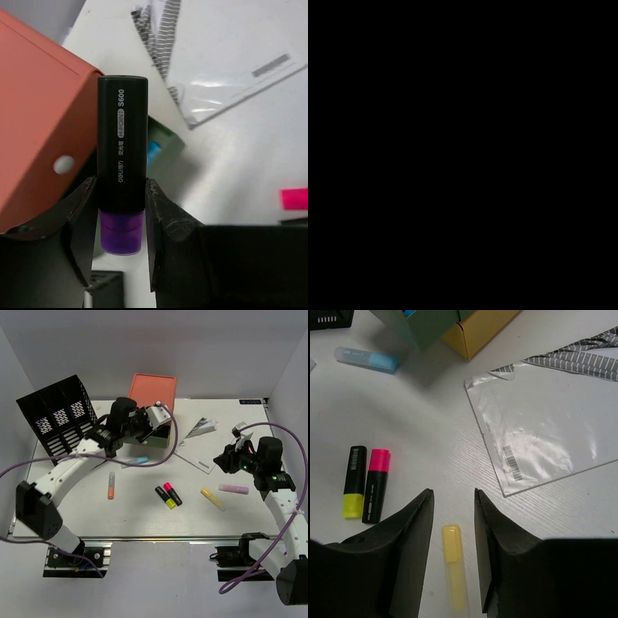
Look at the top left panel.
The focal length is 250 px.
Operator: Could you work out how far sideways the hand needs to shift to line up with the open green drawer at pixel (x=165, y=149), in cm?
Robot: right by 3.9
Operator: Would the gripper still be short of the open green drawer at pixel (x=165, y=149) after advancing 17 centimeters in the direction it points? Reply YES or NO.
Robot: NO
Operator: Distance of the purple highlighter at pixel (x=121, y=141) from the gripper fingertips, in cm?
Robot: 3.4
